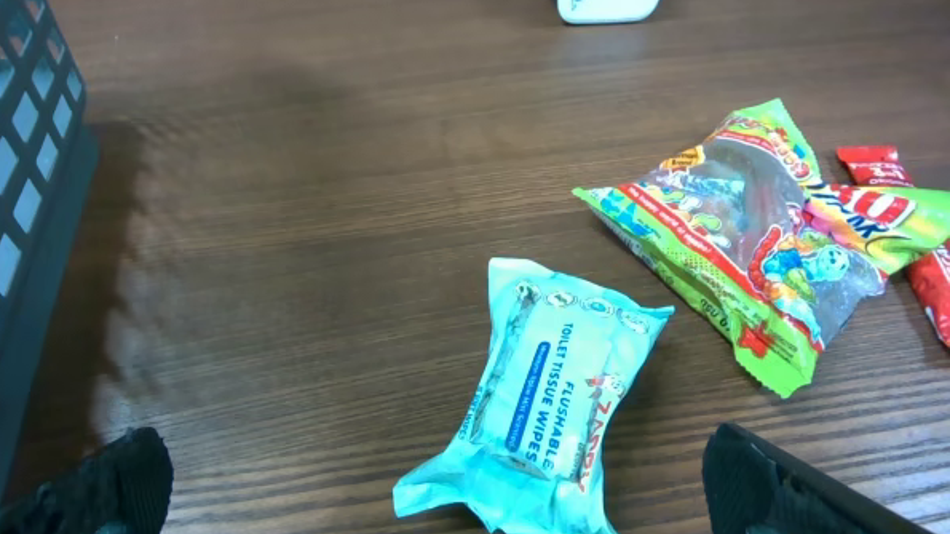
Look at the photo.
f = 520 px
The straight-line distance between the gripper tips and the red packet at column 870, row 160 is 37 centimeters.
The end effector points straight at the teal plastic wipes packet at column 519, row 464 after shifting 3 centimeters right and 6 centimeters down.
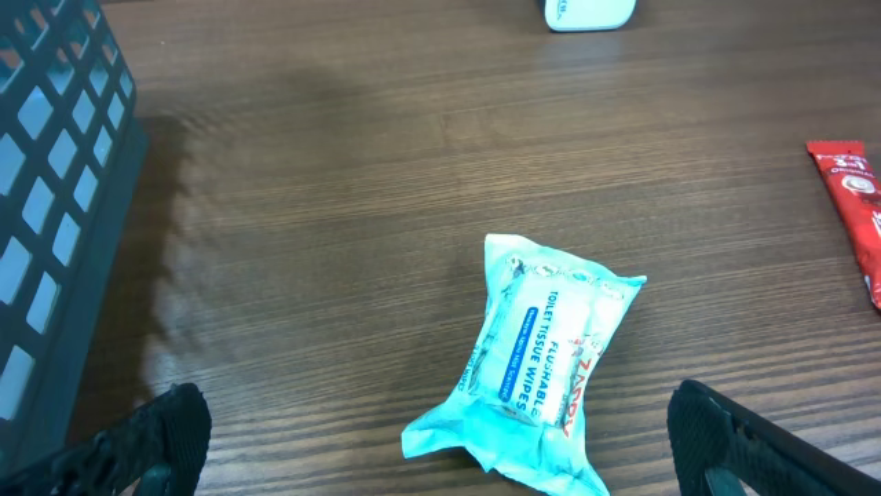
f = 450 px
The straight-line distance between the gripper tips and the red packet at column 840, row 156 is 37 centimeters.
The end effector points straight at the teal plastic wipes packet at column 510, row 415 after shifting 3 centimeters right and 6 centimeters down.
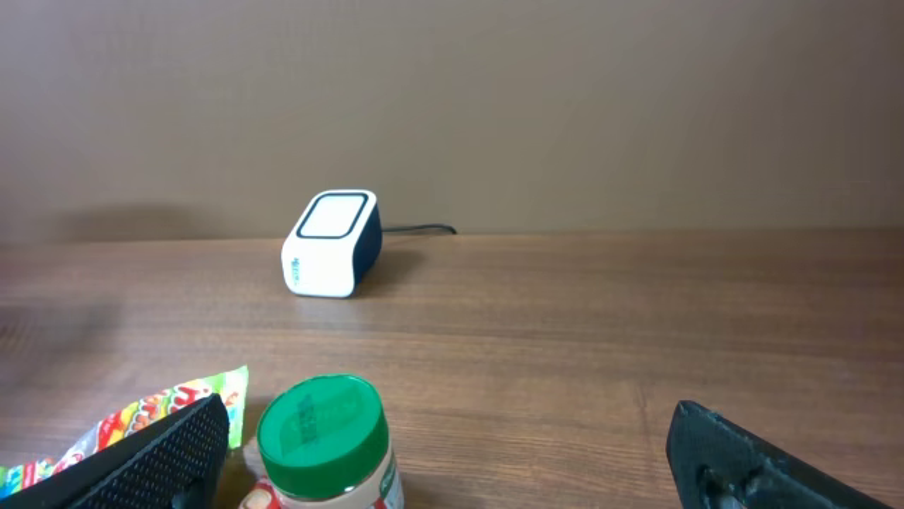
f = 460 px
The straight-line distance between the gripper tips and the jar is 15 centimeters.
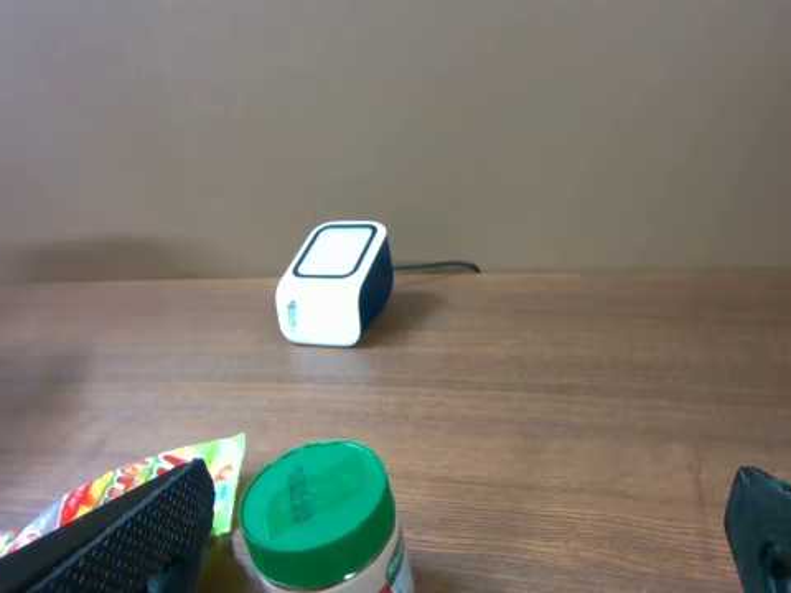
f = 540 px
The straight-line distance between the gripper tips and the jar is 15 centimeters.
